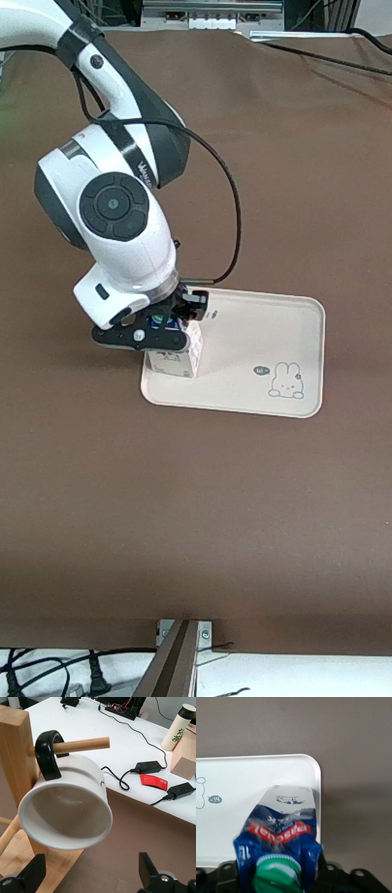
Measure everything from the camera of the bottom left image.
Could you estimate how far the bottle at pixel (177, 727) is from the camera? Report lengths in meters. Close to 0.753 m.
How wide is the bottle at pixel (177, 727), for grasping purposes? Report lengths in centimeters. I'd say 6.7 cm.
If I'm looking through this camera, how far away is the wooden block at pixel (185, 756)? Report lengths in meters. Depth: 0.667 m.
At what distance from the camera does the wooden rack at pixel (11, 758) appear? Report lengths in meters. It's roughly 0.147 m from the lens.
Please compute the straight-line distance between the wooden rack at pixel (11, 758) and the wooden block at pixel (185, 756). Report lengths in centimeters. About 69.4 cm, straight-line.
